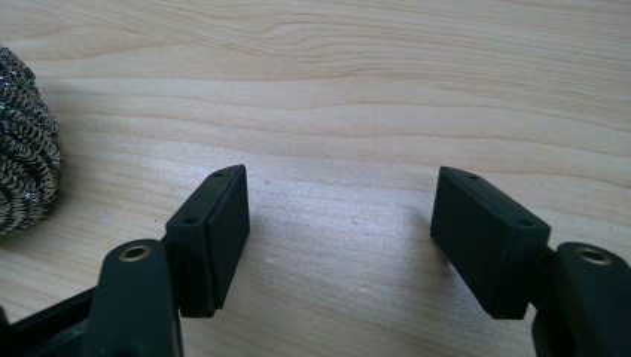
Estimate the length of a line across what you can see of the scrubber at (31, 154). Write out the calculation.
Actual size ~ 5.2 cm
Edge pixels: (31, 72), (31, 225)
Size in pixels = 225 - 72 = 153 px
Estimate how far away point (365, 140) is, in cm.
12.5
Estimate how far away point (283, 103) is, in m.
0.133
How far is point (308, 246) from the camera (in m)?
0.104
